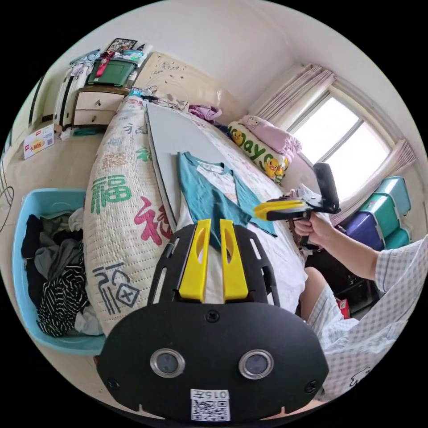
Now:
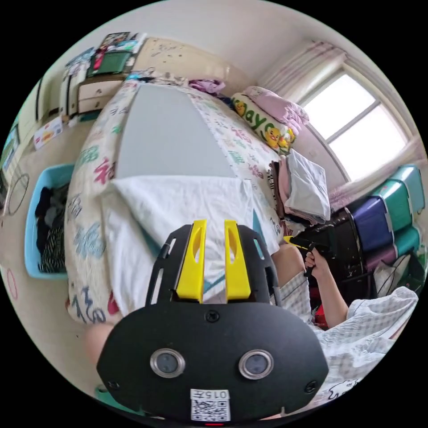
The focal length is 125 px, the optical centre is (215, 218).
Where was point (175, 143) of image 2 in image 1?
[217, 183]
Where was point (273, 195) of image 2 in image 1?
[289, 228]
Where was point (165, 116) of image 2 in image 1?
[191, 146]
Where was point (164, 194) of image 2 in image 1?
hidden
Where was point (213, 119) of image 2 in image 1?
[225, 151]
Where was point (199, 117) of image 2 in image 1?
[216, 150]
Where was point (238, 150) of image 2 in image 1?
[256, 186]
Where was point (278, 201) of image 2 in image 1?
[295, 233]
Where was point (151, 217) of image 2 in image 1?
hidden
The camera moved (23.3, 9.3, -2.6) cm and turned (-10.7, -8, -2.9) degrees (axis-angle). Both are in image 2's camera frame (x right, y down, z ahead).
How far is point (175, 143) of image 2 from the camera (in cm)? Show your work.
In image 1: (217, 183)
Lens distortion: too large to triangulate
Depth by eye ≈ 42.9 cm
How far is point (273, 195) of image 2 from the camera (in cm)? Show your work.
In image 1: (289, 228)
Lens distortion: too large to triangulate
Depth by eye ≈ 67.5 cm
